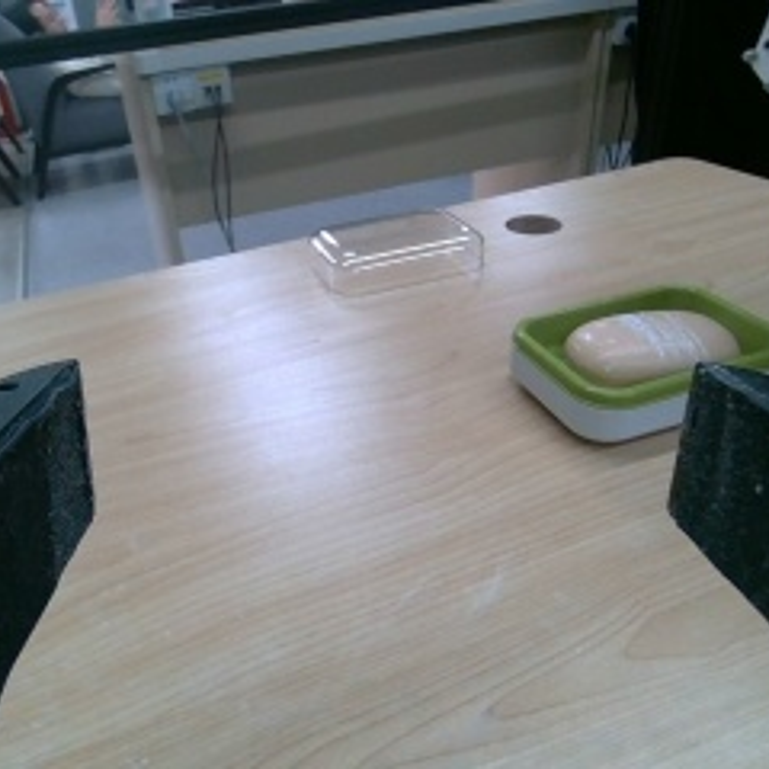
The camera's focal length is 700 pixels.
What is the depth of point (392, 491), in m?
0.352
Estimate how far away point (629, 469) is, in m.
0.347
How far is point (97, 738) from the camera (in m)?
0.258
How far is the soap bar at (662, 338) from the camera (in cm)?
39.4
